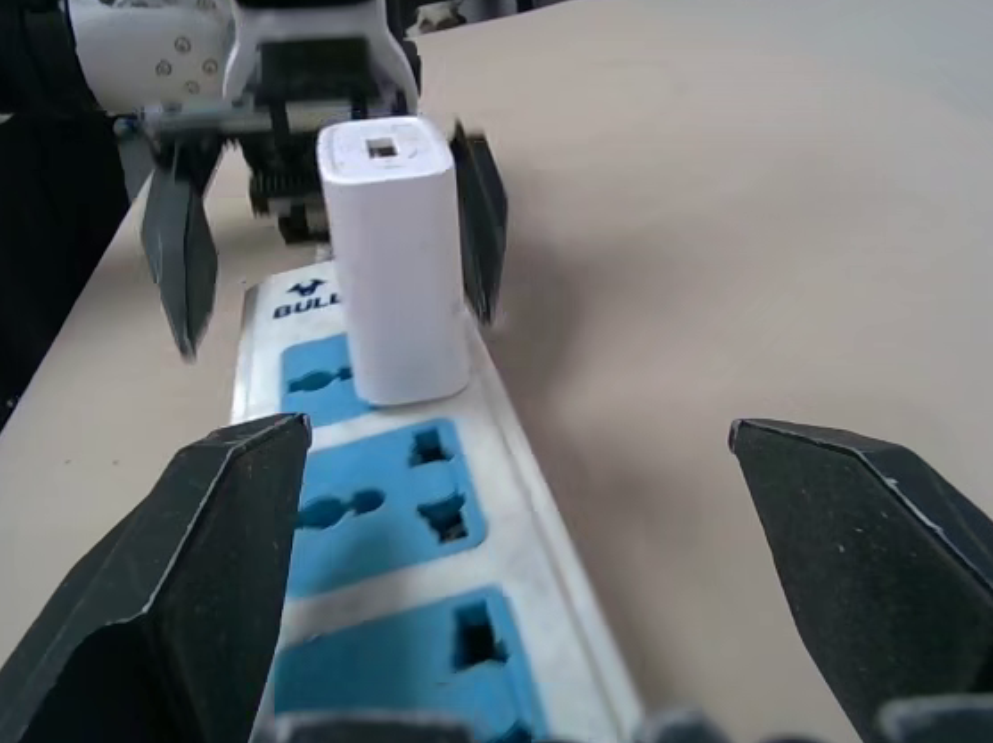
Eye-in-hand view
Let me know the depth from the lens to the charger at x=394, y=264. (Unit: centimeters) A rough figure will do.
about 13 centimeters
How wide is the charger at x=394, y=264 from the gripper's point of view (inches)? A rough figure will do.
about 1 inch
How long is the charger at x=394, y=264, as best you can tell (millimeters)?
about 60 millimeters
